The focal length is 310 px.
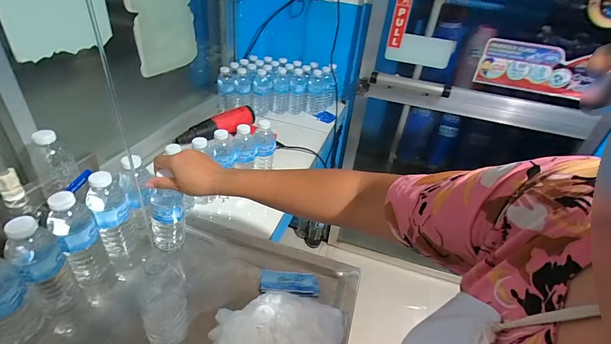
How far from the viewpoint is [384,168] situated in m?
2.54

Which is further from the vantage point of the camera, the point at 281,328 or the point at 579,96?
the point at 579,96

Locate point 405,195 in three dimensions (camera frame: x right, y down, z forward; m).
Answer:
(0.111, 0.026, 0.351)

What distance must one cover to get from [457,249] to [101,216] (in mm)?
529

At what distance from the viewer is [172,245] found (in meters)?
0.61

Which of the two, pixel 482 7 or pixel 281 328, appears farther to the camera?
pixel 482 7

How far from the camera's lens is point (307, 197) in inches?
17.77

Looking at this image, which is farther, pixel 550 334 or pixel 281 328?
pixel 281 328

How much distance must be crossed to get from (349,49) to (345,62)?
5.3 cm

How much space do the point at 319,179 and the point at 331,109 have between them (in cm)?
90.0

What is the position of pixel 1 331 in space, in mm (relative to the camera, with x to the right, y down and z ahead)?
(-410, 216, 431)

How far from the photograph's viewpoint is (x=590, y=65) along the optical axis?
3.370ft

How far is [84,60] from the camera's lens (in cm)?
86.3

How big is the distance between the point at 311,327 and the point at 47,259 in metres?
0.38

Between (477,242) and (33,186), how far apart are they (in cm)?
70.8

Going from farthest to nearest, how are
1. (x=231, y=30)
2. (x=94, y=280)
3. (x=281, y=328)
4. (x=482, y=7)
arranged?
(x=482, y=7) > (x=231, y=30) > (x=94, y=280) > (x=281, y=328)

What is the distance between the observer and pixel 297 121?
116.9 cm

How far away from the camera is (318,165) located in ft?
3.41

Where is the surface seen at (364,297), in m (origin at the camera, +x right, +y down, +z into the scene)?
(0.305, 0.643, 1.634)

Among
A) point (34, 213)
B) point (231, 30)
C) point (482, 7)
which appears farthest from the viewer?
point (482, 7)

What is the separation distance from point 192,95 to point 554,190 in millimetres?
1134

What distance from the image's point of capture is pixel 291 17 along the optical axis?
47.59 inches

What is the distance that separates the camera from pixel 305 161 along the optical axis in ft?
3.37
